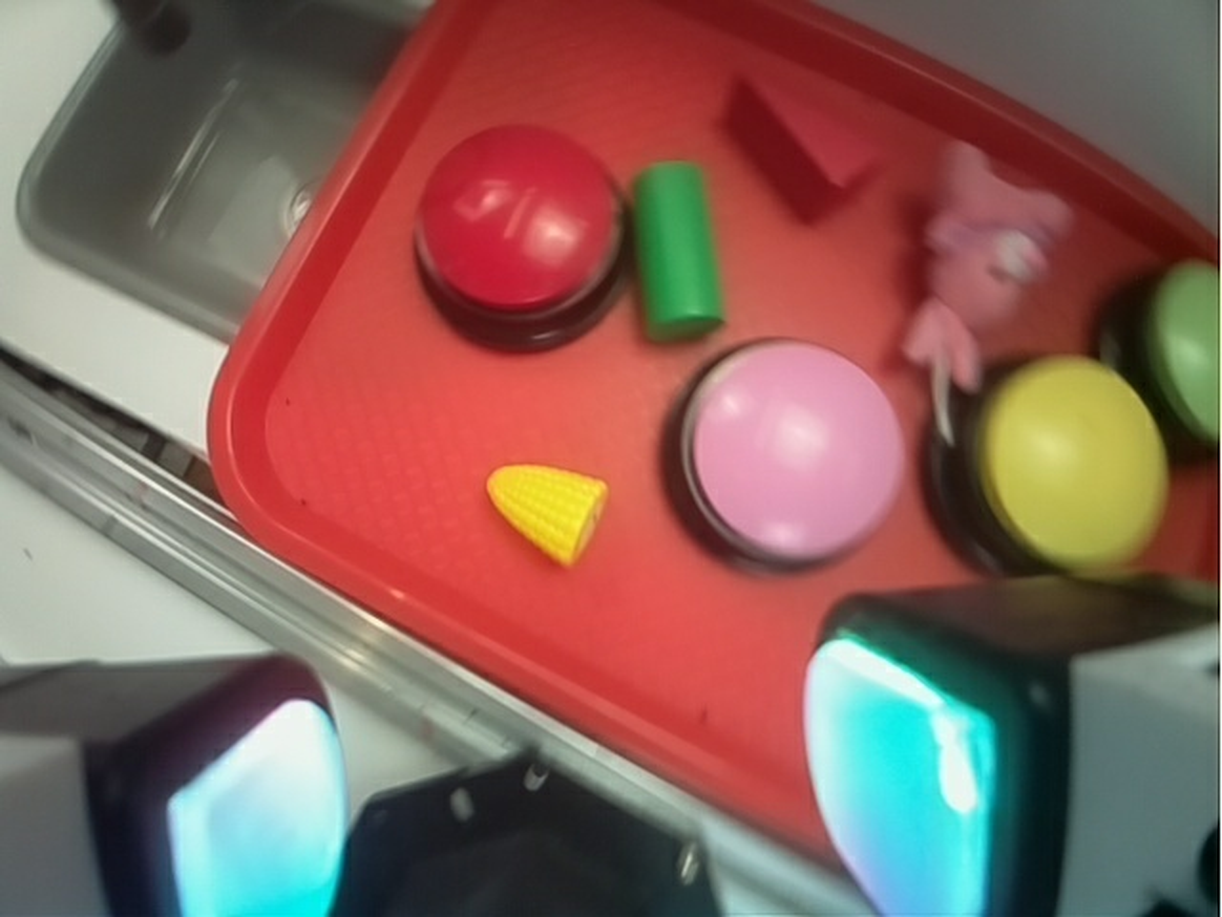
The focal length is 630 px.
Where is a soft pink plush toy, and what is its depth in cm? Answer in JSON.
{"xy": [990, 237], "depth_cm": 22.3}
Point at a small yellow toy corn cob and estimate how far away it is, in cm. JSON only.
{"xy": [554, 505], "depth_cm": 22.1}
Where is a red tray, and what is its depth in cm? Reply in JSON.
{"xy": [363, 425], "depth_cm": 25.2}
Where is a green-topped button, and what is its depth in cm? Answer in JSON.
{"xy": [1180, 342], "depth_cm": 21.9}
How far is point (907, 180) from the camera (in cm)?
26.2
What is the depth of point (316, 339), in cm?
25.7
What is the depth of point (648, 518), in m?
0.245
